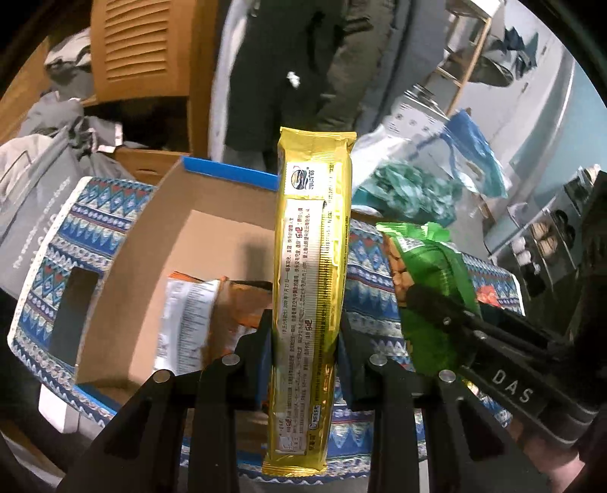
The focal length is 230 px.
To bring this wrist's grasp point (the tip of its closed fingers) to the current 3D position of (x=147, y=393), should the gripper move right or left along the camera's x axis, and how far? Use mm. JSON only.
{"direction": "left", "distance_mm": 51}

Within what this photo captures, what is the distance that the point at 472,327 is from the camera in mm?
89

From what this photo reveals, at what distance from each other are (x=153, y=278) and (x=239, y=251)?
0.14 metres

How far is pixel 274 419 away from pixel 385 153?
57.4 centimetres

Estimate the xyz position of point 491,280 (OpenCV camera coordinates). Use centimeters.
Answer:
(48.4, 6.4, 44.8)

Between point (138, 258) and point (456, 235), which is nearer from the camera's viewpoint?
point (138, 258)

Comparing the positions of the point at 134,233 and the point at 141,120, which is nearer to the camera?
the point at 134,233

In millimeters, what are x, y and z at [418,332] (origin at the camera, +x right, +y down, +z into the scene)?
(76, 50, 133)

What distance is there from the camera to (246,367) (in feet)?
0.26

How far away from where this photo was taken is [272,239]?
36.6 centimetres

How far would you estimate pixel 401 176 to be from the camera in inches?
19.38

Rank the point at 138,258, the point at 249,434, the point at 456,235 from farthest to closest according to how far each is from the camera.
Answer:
the point at 456,235
the point at 138,258
the point at 249,434

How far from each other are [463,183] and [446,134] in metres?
0.12

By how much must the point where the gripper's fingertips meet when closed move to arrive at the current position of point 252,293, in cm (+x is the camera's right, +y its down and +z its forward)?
(-5.8, 1.0, 13.7)

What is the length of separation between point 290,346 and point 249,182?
0.24 m

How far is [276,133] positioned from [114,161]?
64.6 centimetres

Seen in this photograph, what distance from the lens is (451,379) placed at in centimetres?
6.1

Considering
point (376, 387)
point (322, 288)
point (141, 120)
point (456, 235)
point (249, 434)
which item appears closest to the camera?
point (376, 387)

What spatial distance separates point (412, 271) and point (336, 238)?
7.1 cm

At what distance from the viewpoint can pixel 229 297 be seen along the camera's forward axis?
274 mm

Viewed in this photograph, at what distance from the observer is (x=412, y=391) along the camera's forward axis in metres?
0.06

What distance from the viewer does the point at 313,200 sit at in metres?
0.10

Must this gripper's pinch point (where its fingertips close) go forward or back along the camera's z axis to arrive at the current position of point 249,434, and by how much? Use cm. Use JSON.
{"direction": "forward", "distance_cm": 7.3}

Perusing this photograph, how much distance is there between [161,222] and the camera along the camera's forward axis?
0.868ft

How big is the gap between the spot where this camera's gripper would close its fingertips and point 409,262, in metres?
0.08

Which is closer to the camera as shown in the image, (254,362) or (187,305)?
(254,362)

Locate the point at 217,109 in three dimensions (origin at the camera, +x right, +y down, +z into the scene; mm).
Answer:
(-223, -385, 499)
